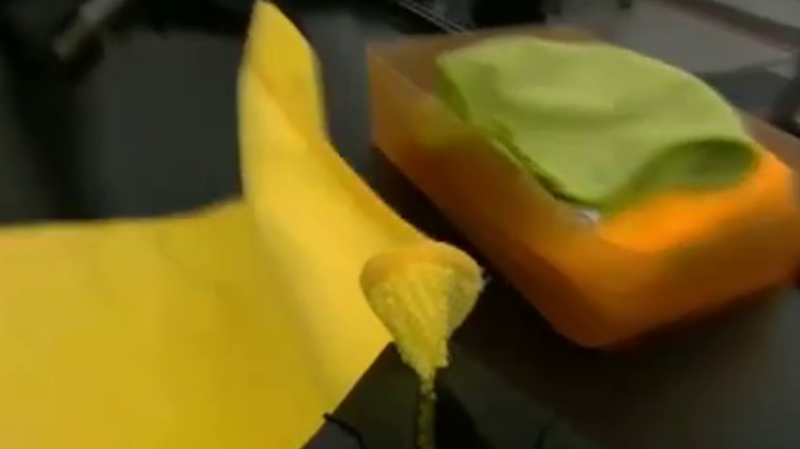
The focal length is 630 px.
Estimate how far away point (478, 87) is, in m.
0.37
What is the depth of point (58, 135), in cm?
41.9
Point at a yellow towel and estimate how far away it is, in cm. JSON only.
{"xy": [121, 355], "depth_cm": 27.8}
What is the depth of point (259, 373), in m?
0.28
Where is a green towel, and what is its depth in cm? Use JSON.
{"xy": [605, 119], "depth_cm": 35.1}
